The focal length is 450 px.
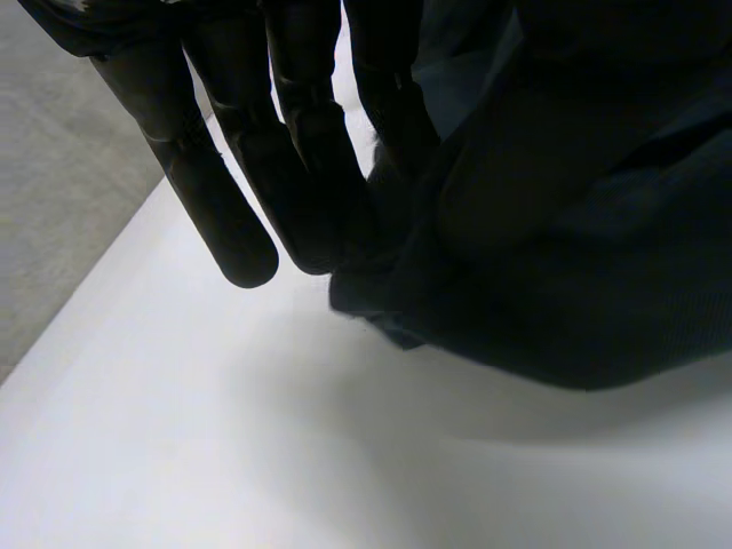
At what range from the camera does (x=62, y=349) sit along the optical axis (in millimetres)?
463

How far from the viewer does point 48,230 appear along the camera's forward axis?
0.520 m

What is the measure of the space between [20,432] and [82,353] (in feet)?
0.273

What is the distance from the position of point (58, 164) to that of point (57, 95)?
8.1 cm

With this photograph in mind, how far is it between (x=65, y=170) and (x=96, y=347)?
0.792 ft

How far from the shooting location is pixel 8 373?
0.491m

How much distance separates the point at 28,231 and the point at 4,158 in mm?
82

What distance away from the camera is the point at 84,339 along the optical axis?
1.483 feet

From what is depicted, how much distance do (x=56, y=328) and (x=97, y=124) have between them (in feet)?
0.843

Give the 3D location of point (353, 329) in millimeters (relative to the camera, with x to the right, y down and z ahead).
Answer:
(-8, 32, 277)

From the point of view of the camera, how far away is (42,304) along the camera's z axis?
51.6 centimetres

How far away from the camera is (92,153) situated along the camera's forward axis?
554 millimetres

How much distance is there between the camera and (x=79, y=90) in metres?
0.542

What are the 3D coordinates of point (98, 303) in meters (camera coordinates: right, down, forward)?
(-0.291, 0.028, 0.485)

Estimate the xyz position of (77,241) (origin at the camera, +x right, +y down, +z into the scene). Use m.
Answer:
(-0.352, -0.044, 0.541)

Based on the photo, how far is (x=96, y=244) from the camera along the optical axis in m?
0.557

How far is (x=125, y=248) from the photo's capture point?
538mm

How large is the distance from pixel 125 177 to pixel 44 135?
95mm
